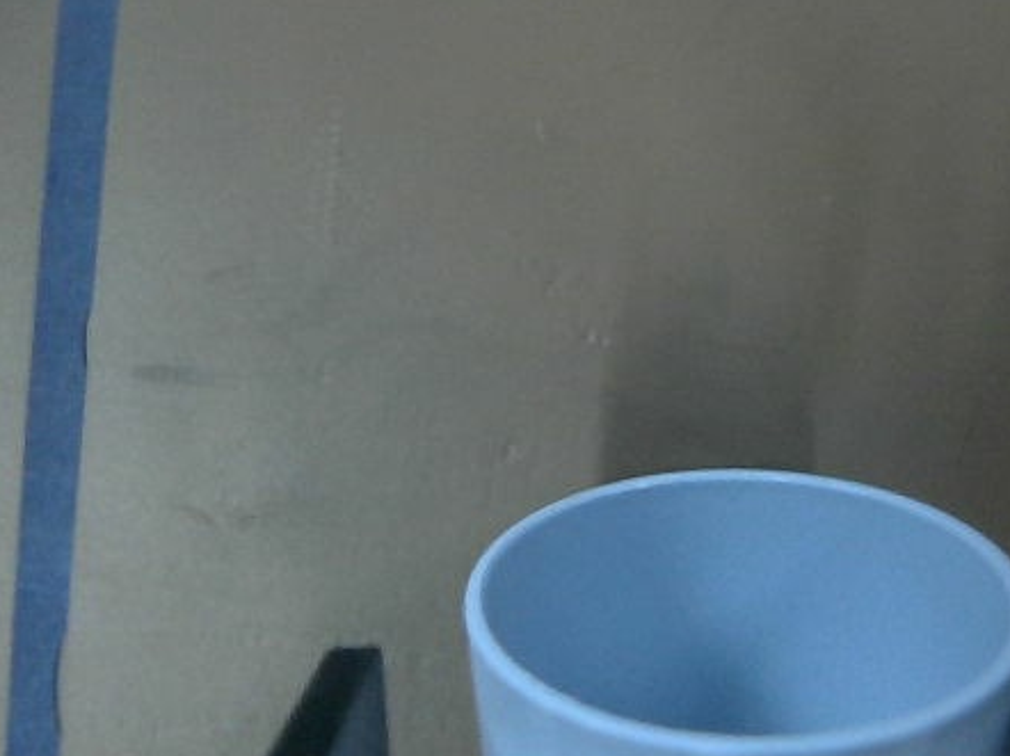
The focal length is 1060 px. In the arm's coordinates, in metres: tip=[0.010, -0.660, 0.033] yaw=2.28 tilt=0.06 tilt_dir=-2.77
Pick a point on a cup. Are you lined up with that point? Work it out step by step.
Cup: pixel (750, 647)
Where the gripper would land: (700, 666)
Gap right in the picture ≈ 0.010 m
Gap up in the picture ≈ -0.005 m
Picture right, in the arm's axes = (cos(yaw), sin(yaw)) = (cos(2.28), sin(2.28)) = (-0.651, 0.759)
Picture up, in the arm's axes = (-sin(yaw), cos(yaw)) = (-0.759, -0.651)
Move = gap right × picture right + gap up × picture up = 0.010 × (-0.651, 0.759) + (-0.005) × (-0.759, -0.651) = (-0.003, 0.011) m
New position = tip + move = (0.010, -0.660) + (-0.003, 0.011) = (0.007, -0.649) m
Length of the move = √((-0.003)² + 0.011²) = 0.011 m
Lined up (within 0.02 m)? 0.011 < 0.02, so yes
